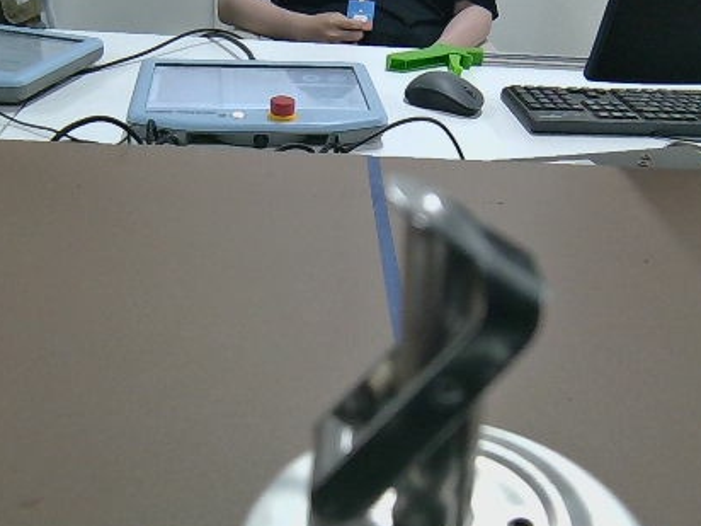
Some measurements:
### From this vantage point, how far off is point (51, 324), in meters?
Point (51, 324) sits about 0.419 meters away.

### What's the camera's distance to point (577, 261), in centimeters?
Somewhere near 52.2 centimeters.

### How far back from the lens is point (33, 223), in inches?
Estimated at 20.0 inches.

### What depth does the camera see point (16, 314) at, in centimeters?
About 42.4 centimeters from the camera.

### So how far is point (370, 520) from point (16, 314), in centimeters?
Roughly 32.0 centimeters.

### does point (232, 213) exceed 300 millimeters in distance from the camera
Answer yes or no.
Yes.

